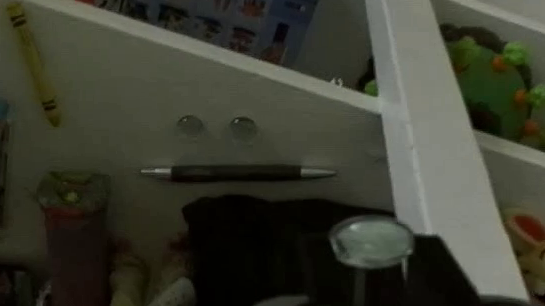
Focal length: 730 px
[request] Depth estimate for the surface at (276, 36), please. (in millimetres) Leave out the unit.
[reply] 699
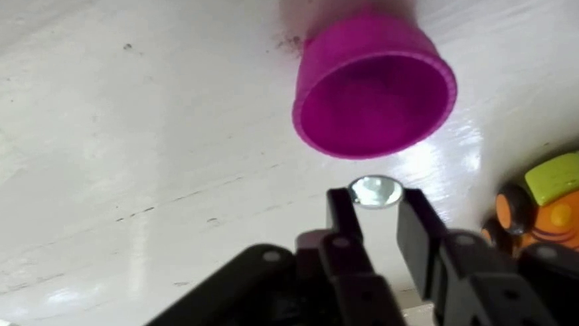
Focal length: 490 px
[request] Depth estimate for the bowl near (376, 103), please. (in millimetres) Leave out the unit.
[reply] 207
